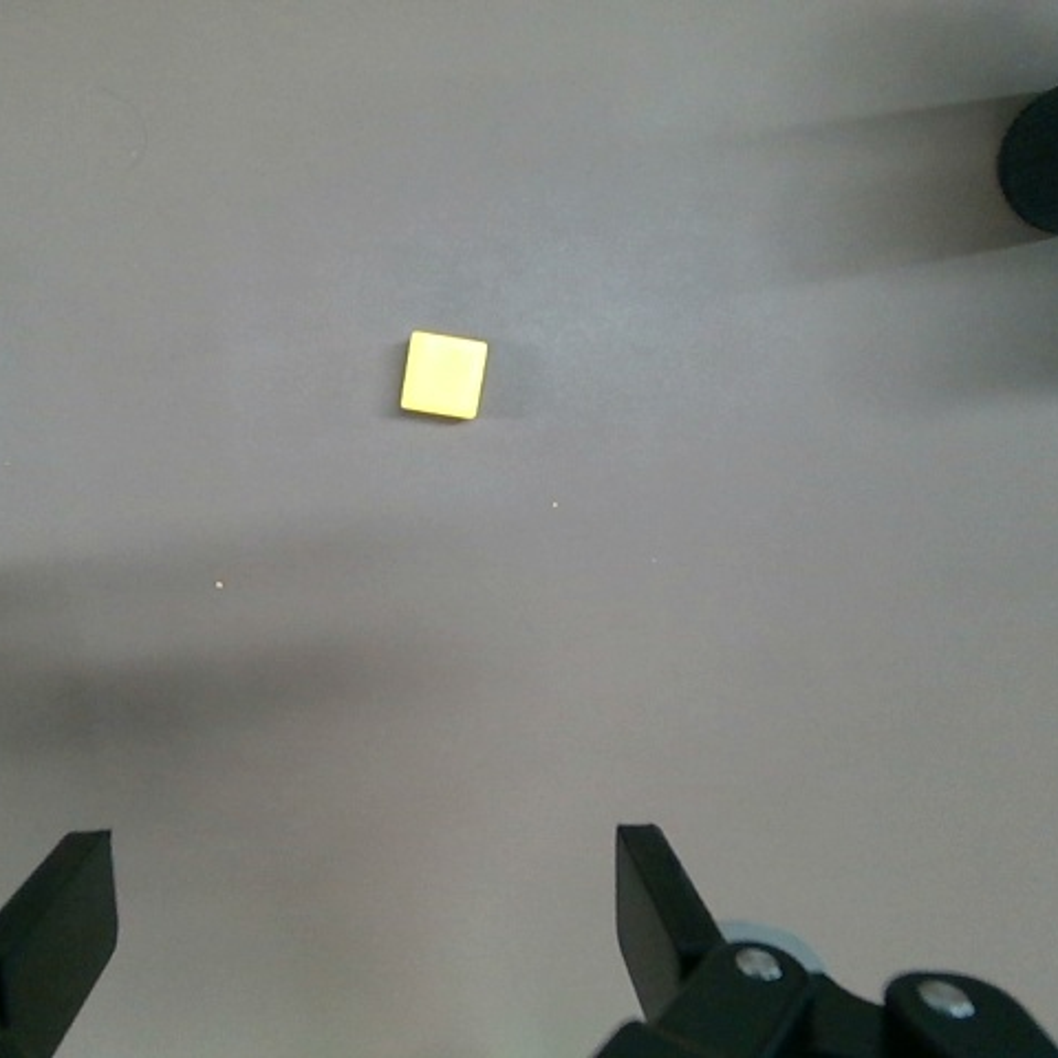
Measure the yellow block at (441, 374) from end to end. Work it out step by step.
Physical size ≈ 4.7 cm
Edge pixels: (407, 369), (481, 381)
Size in pixels = √((481 - 407)² + (381 - 369)²) = 75 px
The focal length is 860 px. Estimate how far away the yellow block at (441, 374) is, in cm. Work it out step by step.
Depth = focal length · physical size / size in pixels = 860 · 4.7 / 75 = 53.9 cm
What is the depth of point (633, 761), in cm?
63.0
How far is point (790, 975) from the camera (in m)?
0.102
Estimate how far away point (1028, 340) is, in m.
0.583
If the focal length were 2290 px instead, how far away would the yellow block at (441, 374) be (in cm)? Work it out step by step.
Depth = focal length · physical size / size in pixels = 2290 · 4.7 / 75 = 143.5 cm
